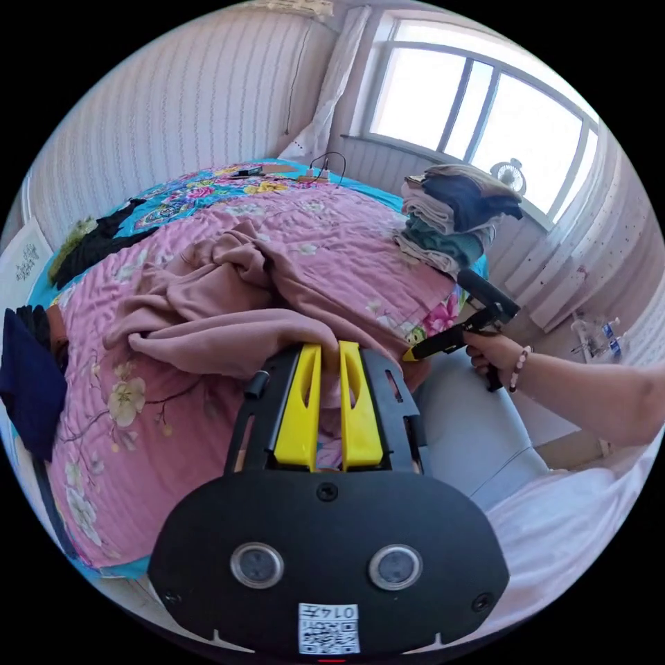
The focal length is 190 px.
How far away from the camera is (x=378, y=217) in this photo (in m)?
0.687

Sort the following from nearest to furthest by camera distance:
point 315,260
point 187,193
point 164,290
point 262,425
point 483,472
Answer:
point 262,425 < point 483,472 < point 164,290 < point 315,260 < point 187,193

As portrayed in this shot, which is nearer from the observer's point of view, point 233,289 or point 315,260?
point 233,289

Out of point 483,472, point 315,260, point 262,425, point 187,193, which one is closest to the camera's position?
point 262,425

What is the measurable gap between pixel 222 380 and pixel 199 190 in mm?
1130

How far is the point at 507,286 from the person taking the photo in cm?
106.8

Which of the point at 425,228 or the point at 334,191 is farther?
the point at 334,191

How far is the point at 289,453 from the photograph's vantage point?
0.198ft

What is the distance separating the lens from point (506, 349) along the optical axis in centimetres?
21.4

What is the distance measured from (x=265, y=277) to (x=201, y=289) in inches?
4.12

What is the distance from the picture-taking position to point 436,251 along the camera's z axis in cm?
49.6

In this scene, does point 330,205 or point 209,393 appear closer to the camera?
point 209,393

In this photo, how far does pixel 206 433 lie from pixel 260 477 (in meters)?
0.233

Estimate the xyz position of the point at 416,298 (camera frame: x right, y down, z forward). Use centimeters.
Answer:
(18.6, -9.3, 42.5)

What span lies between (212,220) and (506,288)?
1801 mm

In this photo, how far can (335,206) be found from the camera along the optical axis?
0.675 meters

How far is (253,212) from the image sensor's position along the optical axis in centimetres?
53.7

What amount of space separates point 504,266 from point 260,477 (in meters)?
1.721

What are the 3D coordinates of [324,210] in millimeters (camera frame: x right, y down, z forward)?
(-45, -480, 635)

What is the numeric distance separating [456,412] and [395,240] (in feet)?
1.756

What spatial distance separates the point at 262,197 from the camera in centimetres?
65.9

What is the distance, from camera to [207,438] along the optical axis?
0.204 m

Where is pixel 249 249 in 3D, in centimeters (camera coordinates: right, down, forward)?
(-13.6, -14.0, 26.9)
